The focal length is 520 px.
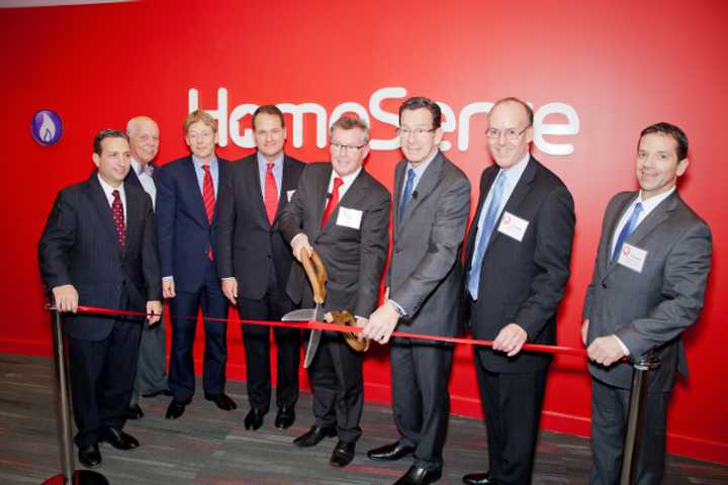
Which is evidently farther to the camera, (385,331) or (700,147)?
(700,147)

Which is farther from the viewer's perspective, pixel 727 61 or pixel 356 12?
pixel 356 12

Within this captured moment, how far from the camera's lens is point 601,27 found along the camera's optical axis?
129 inches

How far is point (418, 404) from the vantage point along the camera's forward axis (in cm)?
308

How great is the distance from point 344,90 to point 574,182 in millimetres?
1764

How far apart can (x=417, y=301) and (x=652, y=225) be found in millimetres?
1086

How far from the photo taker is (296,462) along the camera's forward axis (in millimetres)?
3180

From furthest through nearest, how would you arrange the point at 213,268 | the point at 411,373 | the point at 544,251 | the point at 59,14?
the point at 59,14, the point at 213,268, the point at 411,373, the point at 544,251

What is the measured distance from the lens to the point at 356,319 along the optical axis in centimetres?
290

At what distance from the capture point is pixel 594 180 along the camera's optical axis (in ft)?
11.3

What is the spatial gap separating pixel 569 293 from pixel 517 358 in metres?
1.30

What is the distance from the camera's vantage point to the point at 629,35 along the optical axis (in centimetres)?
324

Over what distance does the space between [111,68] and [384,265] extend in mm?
3103

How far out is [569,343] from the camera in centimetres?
367

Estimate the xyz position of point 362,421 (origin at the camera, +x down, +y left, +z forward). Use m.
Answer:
(1.31, 0.01, 3.81)

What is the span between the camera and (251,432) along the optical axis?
11.5 ft

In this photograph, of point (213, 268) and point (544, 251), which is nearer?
point (544, 251)

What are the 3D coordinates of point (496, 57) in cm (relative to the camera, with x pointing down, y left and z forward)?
(-125, -90, 352)

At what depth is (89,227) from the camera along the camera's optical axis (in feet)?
9.70

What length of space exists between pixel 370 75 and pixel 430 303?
1.89 meters

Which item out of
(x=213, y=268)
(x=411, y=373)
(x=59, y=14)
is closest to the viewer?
(x=411, y=373)

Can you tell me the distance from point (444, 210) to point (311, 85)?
6.13 feet

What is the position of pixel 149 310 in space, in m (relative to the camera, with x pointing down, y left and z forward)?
(0.42, 1.34, 3.24)
